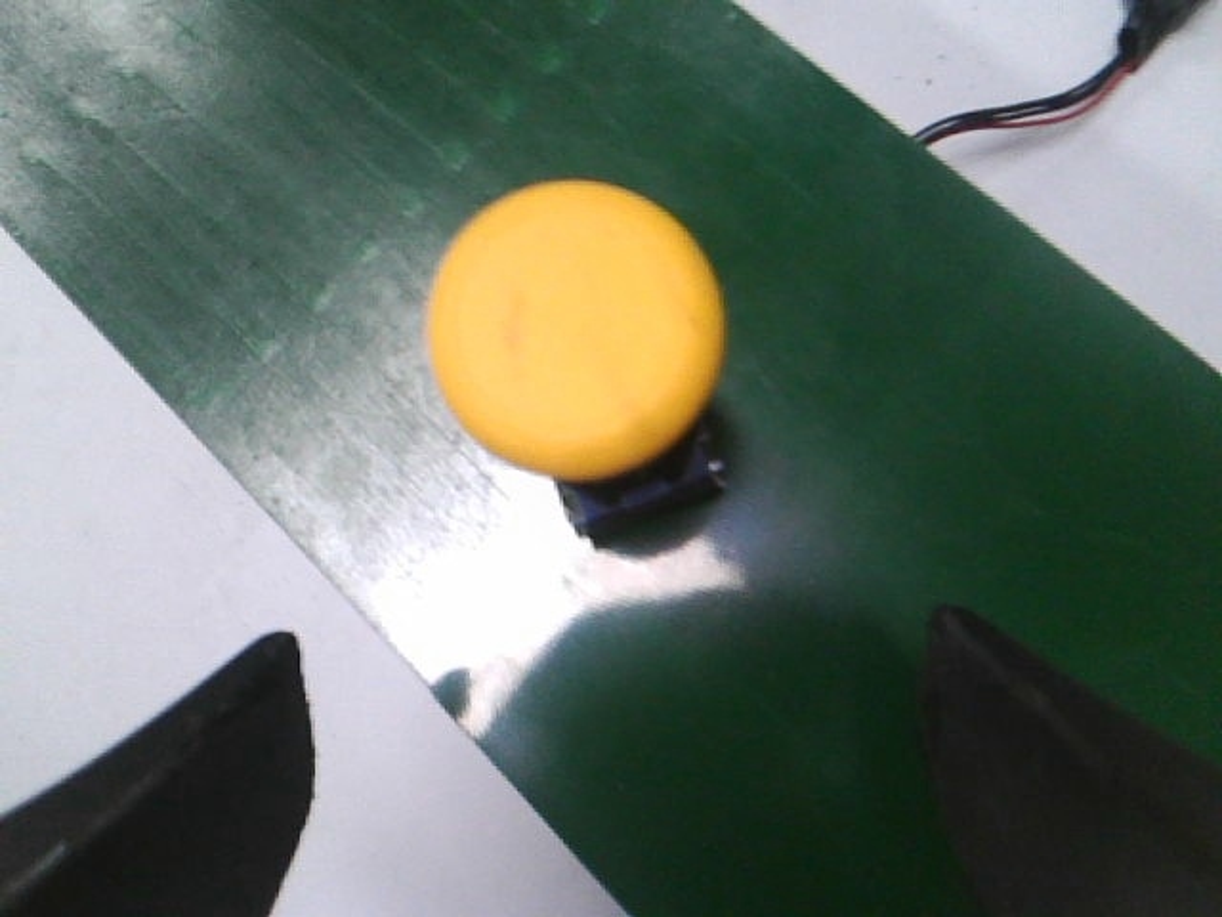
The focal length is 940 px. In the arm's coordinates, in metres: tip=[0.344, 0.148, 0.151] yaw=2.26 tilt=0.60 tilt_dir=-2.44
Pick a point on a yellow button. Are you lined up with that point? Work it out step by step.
Yellow button: pixel (575, 306)
Where the gripper would land if lowered vertically: (631, 686)
Gap right in the picture ≈ -0.004 m
Gap up in the picture ≈ 0.036 m
Picture right, in the arm's axes = (cos(yaw), sin(yaw)) = (cos(2.26), sin(2.26)) = (-0.636, 0.772)
Picture up, in the arm's axes = (-sin(yaw), cos(yaw)) = (-0.772, -0.636)
Move = gap right × picture right + gap up × picture up = -0.004 × (-0.636, 0.772) + 0.036 × (-0.772, -0.636) = (-0.025, -0.026) m
New position = tip + move = (0.344, 0.148) + (-0.025, -0.026) = (0.319, 0.122) m
Length of the move = √((-0.025)² + (-0.026)²) = 0.036 m
Lined up (within 0.02 m)? 0.036 ≥ 0.02, so no
